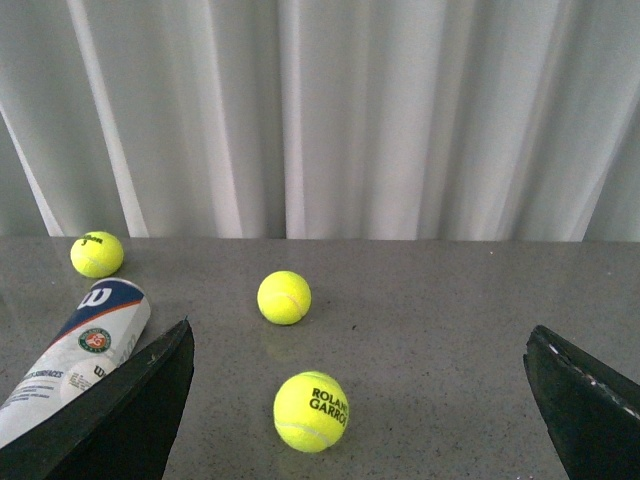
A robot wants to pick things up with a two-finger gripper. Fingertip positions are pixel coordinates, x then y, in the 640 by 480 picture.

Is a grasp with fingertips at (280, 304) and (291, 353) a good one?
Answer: No

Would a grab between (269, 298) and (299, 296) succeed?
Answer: No

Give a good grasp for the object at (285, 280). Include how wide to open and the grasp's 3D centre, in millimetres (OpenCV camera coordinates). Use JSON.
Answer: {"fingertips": [[251, 299], [317, 297]], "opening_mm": 84, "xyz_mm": [-45, 68, 509]}

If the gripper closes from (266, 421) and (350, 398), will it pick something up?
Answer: Yes

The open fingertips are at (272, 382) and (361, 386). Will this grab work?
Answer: No

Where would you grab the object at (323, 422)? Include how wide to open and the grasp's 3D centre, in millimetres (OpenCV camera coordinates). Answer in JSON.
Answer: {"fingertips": [[262, 415], [360, 413]], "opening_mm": 89, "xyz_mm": [-8, 154, 361]}

